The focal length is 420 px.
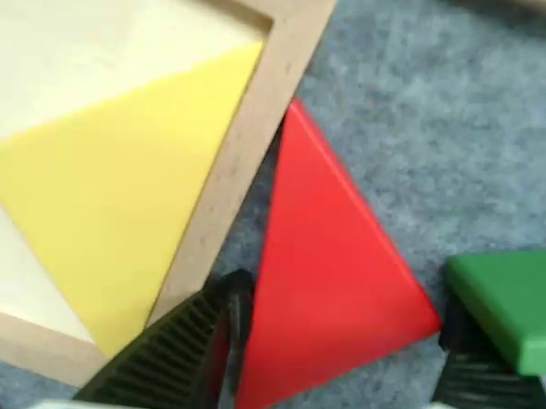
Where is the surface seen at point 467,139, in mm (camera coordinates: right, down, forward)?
(45, -15, 98)

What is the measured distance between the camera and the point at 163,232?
99mm

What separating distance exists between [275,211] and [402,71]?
42mm

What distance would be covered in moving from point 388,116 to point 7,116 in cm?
8.7

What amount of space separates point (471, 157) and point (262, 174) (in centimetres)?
5.0

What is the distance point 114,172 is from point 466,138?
0.08 meters

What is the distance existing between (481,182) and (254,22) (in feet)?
0.21

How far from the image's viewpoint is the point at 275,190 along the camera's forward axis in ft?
0.31

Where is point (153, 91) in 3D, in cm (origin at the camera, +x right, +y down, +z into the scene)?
(-2.5, -2.3, 8.7)

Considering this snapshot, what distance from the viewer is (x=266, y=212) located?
106 mm

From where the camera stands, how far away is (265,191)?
0.342ft

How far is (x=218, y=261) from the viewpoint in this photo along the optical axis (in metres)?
0.11

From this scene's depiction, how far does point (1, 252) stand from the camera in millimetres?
110

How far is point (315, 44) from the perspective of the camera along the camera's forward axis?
8.3 cm

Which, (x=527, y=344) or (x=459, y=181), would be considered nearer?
(x=527, y=344)

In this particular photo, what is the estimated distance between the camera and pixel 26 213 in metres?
0.10

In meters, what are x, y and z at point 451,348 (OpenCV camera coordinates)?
(0.038, 0.030, 0.089)

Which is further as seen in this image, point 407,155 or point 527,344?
point 407,155

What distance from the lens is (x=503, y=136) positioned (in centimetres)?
9.8

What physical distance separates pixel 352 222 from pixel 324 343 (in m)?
0.04

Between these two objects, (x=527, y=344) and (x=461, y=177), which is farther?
(x=461, y=177)
